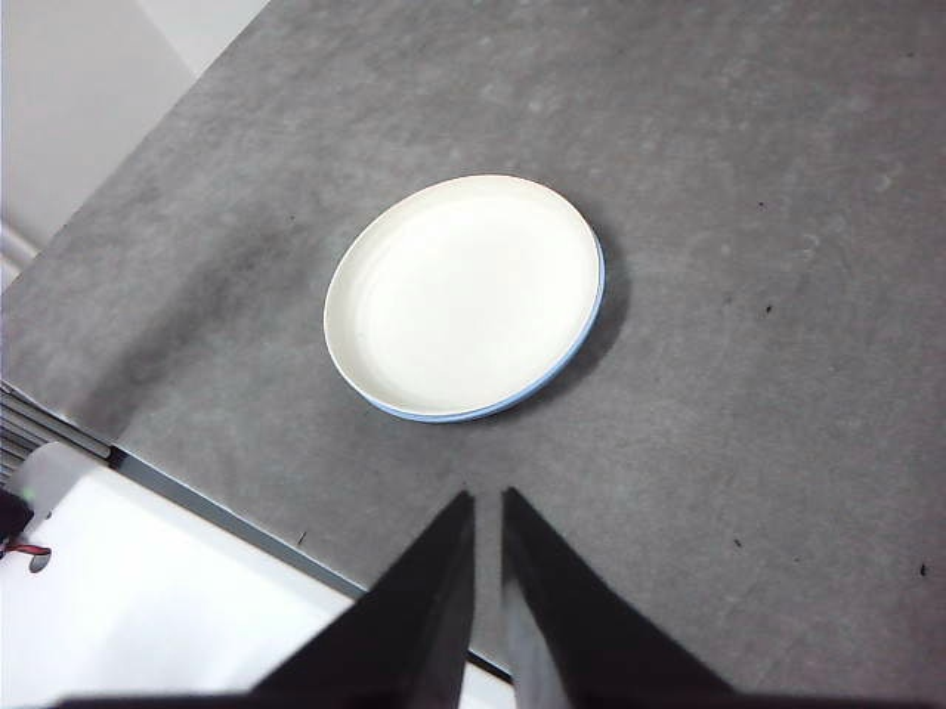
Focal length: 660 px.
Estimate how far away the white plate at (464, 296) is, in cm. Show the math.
Real size ≈ 19.8 cm
Edge pixels: (365, 397), (563, 198)
Size in pixels = √((563 - 365)² + (397 - 198)²) = 281 px
Distance from the camera = focal length × real size / size in pixels = 660 × 19.8 / 281 = 46.5 cm
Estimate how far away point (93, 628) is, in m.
0.450
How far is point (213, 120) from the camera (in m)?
0.792
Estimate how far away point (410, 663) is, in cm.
7.1
